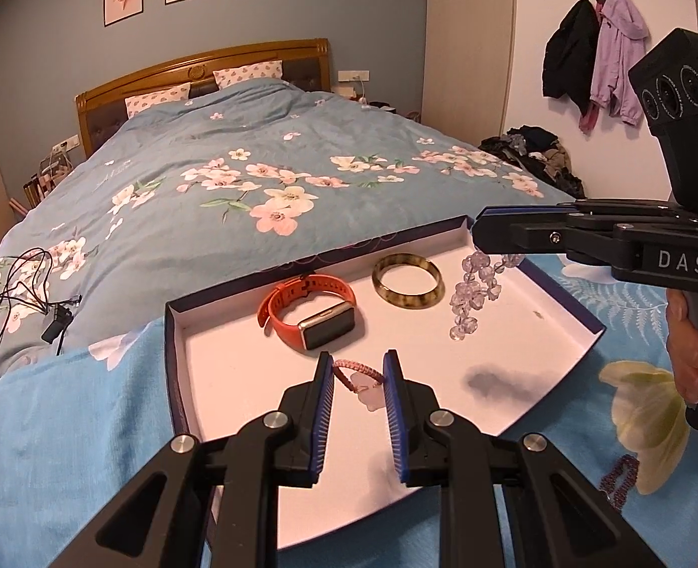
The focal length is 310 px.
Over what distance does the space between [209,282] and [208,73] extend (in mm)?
1888

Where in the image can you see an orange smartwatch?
(311,317)

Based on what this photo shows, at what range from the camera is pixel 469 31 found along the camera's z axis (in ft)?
4.940

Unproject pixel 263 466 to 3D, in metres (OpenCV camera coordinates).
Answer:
(-0.020, 0.043, 0.061)

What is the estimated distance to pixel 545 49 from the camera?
3.614 feet

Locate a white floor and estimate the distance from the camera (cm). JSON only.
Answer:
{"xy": [233, 360], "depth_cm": 20.8}

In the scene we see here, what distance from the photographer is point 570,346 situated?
0.690ft

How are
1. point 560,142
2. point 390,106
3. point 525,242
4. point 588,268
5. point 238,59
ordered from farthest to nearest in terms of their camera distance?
point 390,106
point 238,59
point 560,142
point 588,268
point 525,242

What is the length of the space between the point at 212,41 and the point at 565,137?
2.265m

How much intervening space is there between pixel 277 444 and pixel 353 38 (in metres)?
2.507

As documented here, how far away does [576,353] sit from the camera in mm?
204

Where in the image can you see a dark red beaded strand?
(619,481)

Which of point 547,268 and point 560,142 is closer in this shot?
point 547,268

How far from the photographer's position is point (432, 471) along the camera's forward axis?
0.216ft

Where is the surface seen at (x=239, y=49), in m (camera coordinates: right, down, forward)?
(-0.724, -1.521, 1.494)

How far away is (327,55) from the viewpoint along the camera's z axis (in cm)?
173.9

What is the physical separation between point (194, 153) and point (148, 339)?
0.706 metres

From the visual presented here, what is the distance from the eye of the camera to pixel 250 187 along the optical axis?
0.522 meters

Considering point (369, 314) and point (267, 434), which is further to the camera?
point (369, 314)

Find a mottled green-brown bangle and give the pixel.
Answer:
(407, 280)

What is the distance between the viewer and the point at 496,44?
139.2cm

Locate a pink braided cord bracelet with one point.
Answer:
[359,379]
